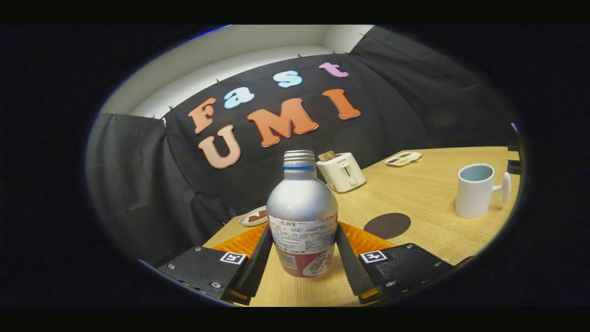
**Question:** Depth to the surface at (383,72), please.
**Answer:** 68.8 cm.

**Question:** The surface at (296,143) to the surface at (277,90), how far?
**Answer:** 42.1 cm.

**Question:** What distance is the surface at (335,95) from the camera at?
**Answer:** 80.5 cm.

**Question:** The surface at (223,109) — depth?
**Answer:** 83.5 cm.

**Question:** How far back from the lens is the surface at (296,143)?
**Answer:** 86.3 cm.

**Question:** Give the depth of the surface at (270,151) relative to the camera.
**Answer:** 87.4 cm.

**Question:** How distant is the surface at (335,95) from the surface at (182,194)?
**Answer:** 124.3 cm.

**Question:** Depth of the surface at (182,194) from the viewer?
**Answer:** 79.2 cm.

